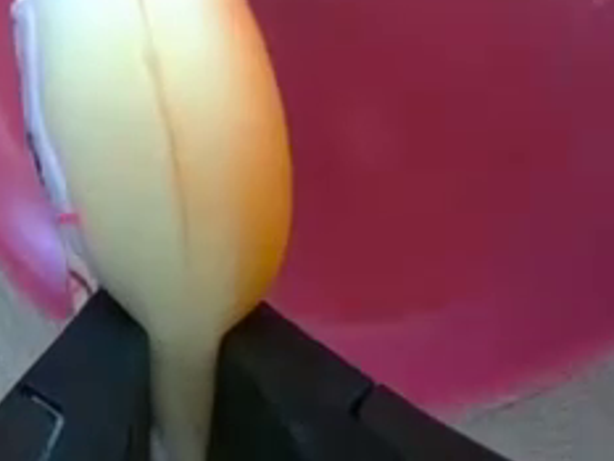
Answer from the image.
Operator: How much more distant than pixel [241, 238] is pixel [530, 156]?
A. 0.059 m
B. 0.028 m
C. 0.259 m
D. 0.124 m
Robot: A.
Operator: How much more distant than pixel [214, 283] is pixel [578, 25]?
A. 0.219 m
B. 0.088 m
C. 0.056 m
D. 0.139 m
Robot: C.
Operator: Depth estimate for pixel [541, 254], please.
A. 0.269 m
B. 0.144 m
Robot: B.
